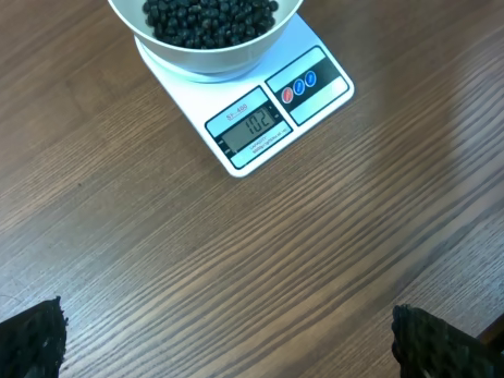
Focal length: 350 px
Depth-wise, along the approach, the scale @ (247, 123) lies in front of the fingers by 10.2 inches.
